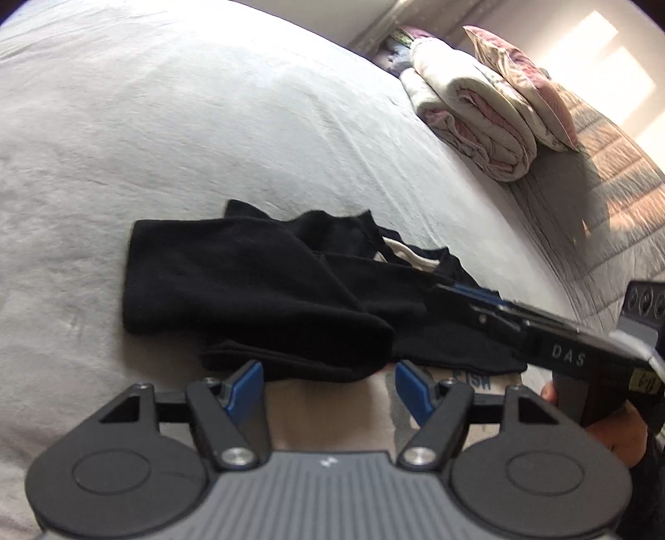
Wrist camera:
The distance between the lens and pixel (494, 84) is 85cm.
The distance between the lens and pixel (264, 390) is 19cm.
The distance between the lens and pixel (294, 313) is 20cm.
